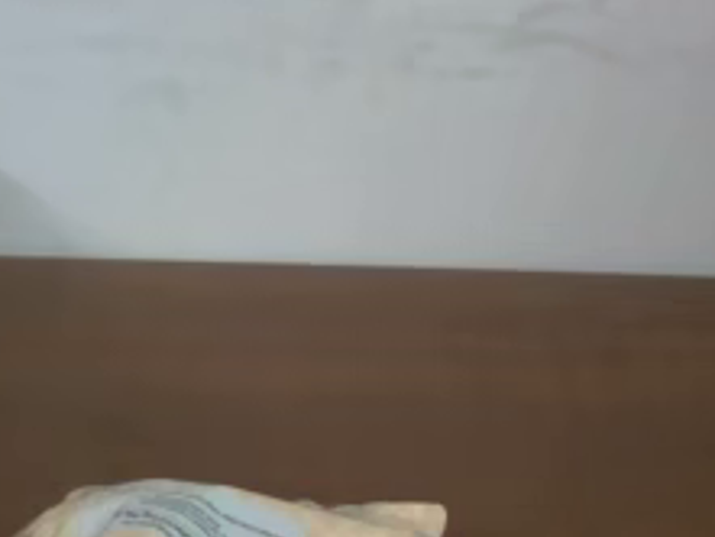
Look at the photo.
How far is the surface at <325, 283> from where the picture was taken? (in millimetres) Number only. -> 607
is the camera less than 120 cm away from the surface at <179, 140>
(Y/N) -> Y
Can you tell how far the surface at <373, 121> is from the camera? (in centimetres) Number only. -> 60.3
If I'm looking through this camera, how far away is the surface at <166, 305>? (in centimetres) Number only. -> 57.0
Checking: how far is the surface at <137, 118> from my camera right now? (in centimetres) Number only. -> 60.0
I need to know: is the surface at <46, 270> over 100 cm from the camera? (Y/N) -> N
